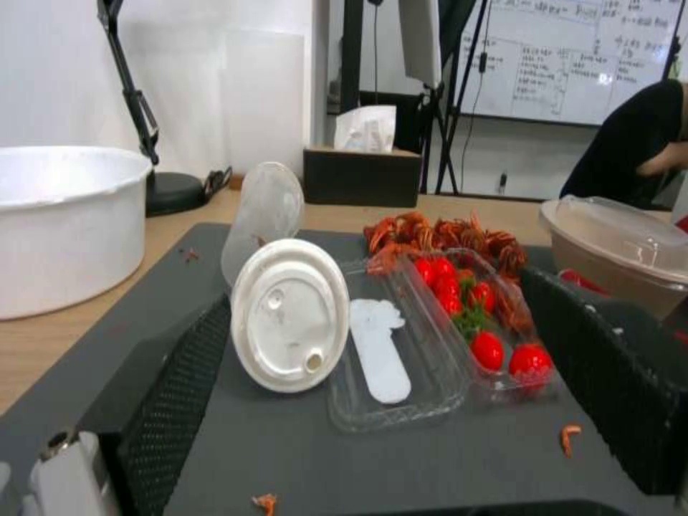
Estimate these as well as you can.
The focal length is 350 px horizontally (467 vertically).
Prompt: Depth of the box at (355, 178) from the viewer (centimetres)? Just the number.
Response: 66.6

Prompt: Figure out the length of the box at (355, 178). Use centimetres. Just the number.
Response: 22.3

